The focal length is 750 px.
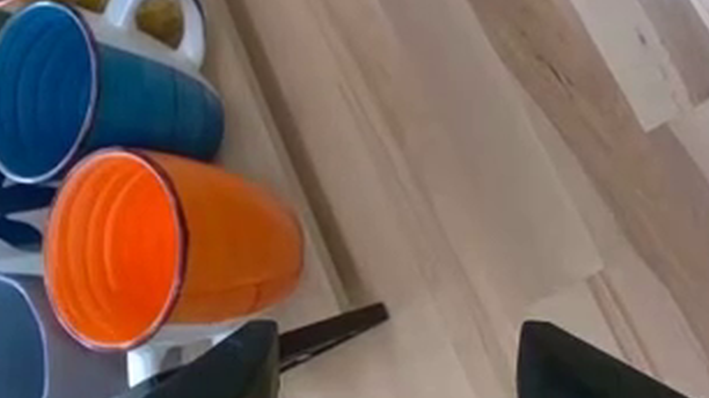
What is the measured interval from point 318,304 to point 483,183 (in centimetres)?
10.4

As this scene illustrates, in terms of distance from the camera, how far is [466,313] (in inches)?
15.12

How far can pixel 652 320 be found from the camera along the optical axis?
1.109 feet

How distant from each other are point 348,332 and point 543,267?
0.100 m

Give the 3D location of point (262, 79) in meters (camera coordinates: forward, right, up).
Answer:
(0.465, -0.057, 0.073)

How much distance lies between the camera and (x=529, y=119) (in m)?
0.376

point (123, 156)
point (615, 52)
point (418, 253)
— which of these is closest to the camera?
point (123, 156)

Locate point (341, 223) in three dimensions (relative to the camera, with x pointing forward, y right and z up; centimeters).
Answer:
(42.7, -0.7, -1.4)

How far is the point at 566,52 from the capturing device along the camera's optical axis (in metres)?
0.369

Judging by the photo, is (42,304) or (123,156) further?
(42,304)

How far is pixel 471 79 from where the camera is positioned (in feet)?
1.291

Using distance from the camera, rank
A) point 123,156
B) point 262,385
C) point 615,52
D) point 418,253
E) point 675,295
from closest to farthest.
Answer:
1. point 262,385
2. point 123,156
3. point 675,295
4. point 615,52
5. point 418,253

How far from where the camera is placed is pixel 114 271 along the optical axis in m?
0.353

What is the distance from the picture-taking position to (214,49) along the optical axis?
16.85 inches

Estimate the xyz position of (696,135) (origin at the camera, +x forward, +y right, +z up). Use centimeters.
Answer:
(33.5, 15.1, 2.8)

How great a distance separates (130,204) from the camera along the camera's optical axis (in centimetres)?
34.1

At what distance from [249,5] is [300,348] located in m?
0.243

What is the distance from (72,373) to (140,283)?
0.168ft

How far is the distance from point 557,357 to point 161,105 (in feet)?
0.996

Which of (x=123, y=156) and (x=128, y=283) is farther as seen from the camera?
(x=128, y=283)

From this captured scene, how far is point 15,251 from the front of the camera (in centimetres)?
39.1

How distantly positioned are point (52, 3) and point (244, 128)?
0.116 metres
